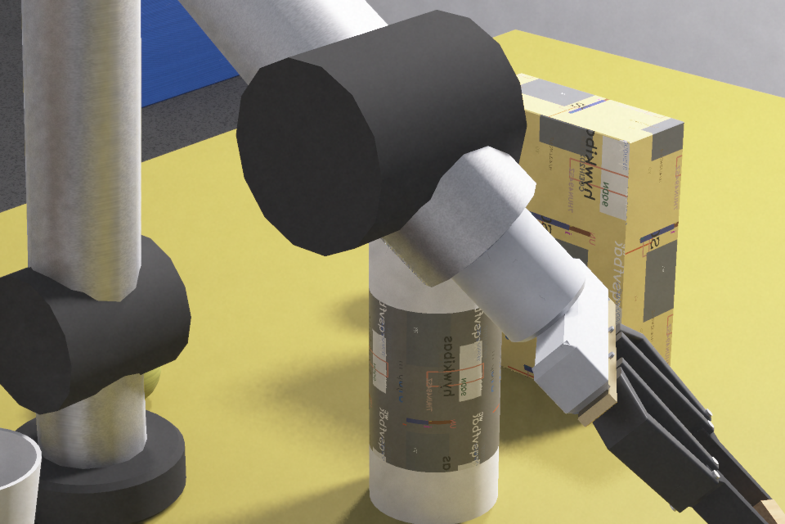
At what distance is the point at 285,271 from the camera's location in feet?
6.045

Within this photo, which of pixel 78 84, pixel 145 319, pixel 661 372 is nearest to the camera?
pixel 661 372

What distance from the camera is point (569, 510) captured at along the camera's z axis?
1.473 meters

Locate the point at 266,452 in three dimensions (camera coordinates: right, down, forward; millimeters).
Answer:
(-90, 135, 1548)

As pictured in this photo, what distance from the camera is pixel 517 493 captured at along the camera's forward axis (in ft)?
4.904

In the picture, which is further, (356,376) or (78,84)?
(356,376)

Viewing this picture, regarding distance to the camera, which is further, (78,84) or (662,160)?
(662,160)

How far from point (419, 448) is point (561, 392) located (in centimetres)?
42.3

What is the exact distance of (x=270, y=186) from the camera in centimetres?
103.7

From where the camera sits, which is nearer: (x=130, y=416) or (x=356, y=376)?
(x=130, y=416)

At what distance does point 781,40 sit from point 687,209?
2148 millimetres

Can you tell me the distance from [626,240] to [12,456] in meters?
0.458

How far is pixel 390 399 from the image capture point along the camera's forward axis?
1.430 metres

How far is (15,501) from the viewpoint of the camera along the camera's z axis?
133.9 centimetres

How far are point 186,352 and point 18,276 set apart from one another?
31.2cm

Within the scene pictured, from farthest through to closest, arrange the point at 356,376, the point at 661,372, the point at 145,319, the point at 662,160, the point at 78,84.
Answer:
the point at 356,376
the point at 662,160
the point at 145,319
the point at 78,84
the point at 661,372

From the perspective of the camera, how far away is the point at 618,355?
109.1 centimetres

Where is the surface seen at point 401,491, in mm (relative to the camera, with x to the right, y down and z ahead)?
(6, 152, 1451)

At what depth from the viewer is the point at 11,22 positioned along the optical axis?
476.2 centimetres

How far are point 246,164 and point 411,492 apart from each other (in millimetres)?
458

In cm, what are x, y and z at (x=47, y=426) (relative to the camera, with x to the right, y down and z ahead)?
(-23.0, 11.0, 145.4)

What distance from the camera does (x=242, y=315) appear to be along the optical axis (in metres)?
1.761

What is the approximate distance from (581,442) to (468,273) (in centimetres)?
54.1
